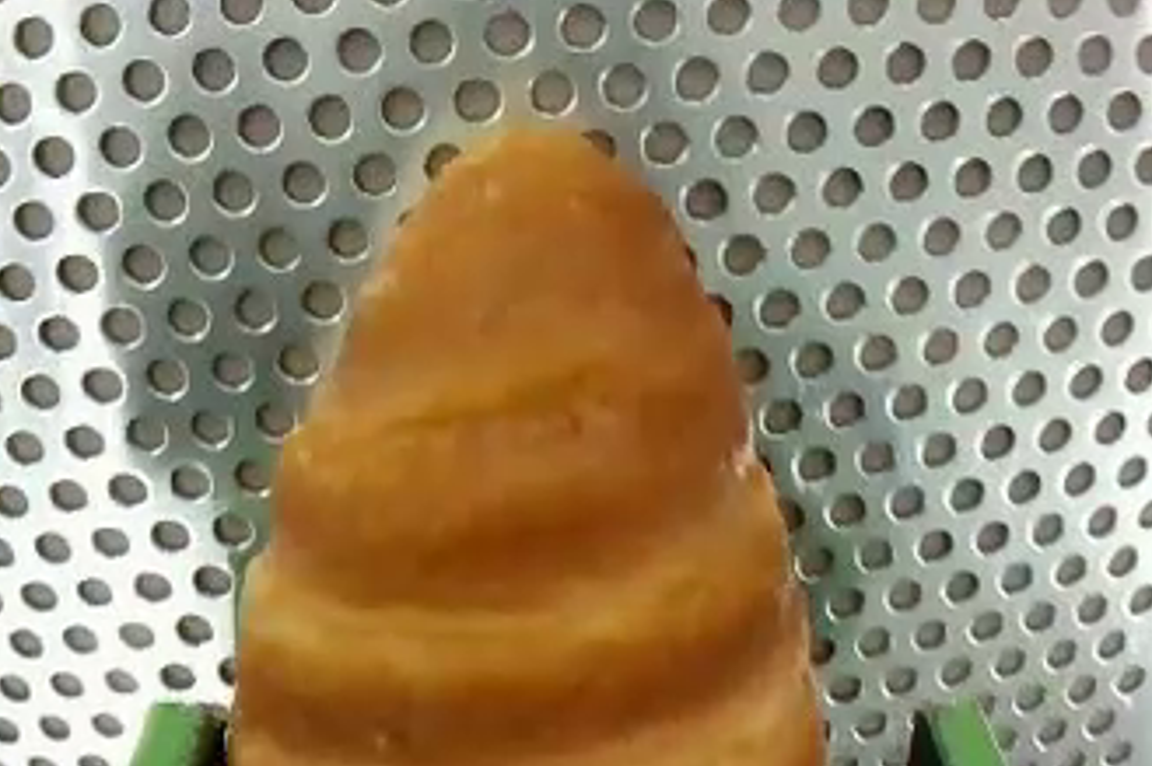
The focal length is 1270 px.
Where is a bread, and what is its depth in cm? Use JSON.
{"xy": [530, 571], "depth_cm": 11.6}
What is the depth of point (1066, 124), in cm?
14.4
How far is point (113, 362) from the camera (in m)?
0.146
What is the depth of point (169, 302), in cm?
14.4
